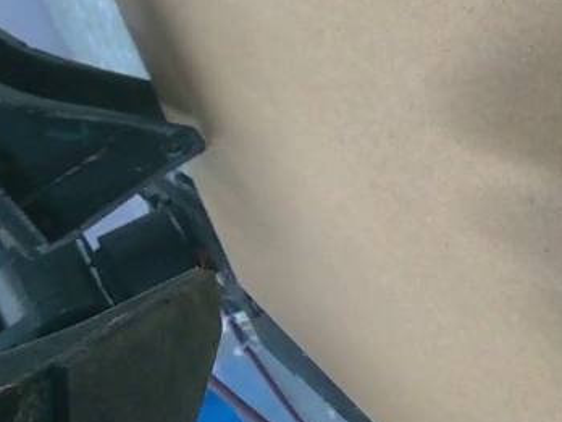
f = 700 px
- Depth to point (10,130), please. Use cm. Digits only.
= 31.3
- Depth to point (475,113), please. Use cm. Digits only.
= 14.1
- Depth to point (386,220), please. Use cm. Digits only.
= 21.1
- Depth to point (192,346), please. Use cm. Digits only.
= 14.0
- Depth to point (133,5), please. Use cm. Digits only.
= 35.6
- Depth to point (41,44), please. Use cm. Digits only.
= 76.3
